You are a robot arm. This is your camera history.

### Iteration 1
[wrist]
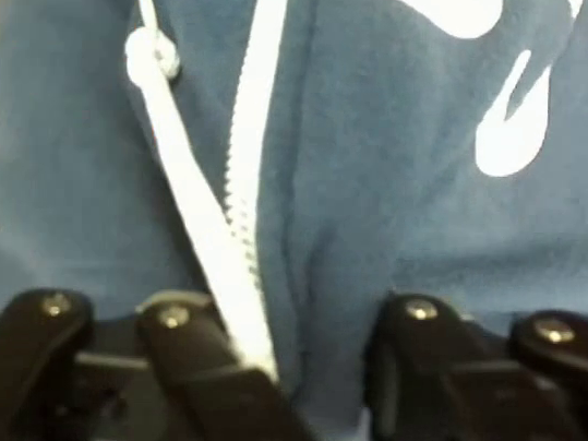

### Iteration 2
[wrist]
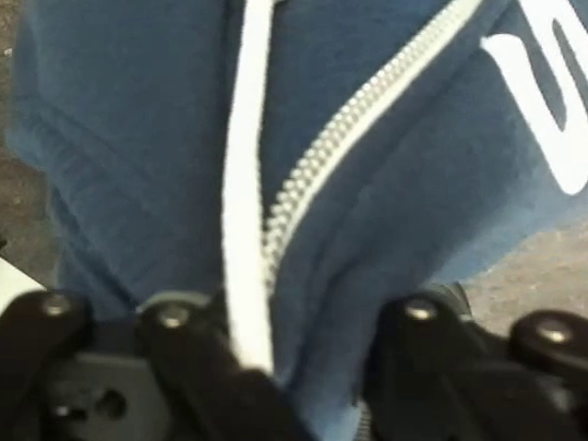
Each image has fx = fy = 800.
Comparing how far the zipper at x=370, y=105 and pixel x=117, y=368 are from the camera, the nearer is pixel x=117, y=368.
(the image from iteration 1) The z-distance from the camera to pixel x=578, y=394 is 12.2 centimetres.
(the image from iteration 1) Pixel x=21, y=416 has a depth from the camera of 9.8 centimetres.
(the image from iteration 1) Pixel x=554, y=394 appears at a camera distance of 12.1 centimetres.
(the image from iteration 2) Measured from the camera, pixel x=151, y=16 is 16.4 centimetres away.
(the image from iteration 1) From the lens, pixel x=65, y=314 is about 11.9 centimetres away.
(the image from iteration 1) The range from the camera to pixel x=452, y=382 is 10.7 centimetres.
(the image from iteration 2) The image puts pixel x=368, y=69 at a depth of 16.2 centimetres.
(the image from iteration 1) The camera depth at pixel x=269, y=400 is 10.2 centimetres.
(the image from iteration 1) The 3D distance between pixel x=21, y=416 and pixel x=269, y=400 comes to 3.1 centimetres.
